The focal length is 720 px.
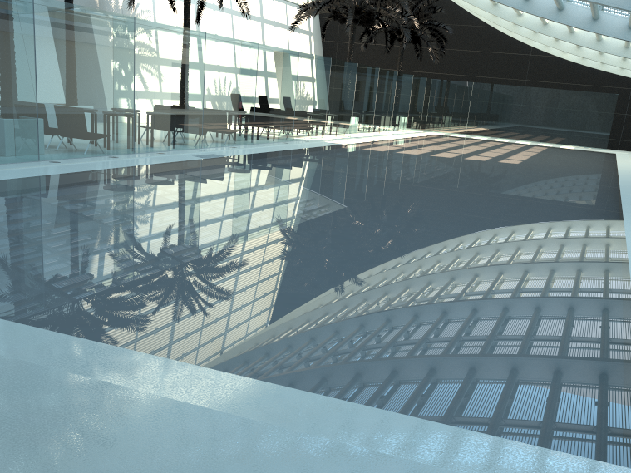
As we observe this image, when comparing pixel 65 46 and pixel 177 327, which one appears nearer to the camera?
pixel 177 327

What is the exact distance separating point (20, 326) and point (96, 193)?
232 inches

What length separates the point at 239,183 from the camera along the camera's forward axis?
12.8 meters

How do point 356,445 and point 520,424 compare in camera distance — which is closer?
point 356,445

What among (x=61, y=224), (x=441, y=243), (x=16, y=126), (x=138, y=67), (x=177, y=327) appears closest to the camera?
(x=177, y=327)

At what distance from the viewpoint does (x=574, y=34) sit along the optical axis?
86.8 feet

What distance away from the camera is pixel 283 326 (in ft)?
17.2

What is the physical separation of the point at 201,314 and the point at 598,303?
147 inches

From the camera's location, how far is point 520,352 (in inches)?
202

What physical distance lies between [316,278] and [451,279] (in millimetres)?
1389

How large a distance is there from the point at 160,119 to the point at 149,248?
9.57 metres

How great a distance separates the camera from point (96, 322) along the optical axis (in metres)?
4.98

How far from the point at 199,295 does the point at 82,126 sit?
9.17 meters

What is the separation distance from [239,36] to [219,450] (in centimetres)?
3195

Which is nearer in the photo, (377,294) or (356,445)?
(356,445)

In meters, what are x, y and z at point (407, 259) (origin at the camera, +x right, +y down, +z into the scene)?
(1.00, 0.26, 7.89)

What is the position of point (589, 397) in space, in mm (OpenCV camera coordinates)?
(1697, 992, 4396)

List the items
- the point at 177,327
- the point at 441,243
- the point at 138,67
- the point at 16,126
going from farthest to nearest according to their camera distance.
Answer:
the point at 138,67
the point at 16,126
the point at 441,243
the point at 177,327

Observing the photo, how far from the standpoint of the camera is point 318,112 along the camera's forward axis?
25186 millimetres

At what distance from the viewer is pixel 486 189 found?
15.4 m

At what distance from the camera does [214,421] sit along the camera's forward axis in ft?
11.5

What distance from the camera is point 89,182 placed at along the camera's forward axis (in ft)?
37.3

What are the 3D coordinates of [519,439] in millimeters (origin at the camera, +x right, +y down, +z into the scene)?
(1077, 1066, 3724)
